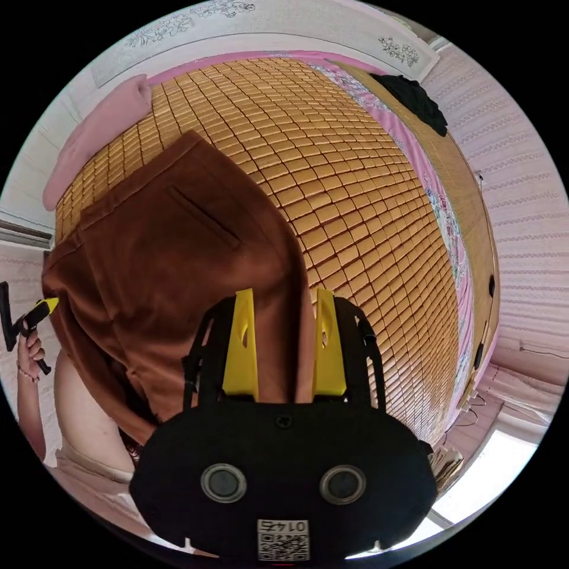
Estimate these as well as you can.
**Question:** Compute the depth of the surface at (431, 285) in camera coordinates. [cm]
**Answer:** 31.9 cm

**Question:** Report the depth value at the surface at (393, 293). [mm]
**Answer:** 287 mm

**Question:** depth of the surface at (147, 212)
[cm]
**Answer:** 17.0 cm

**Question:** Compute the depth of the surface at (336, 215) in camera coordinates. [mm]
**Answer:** 253 mm

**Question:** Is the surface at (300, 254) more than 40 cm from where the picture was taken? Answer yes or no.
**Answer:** no

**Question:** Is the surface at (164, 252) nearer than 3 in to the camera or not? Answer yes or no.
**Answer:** no

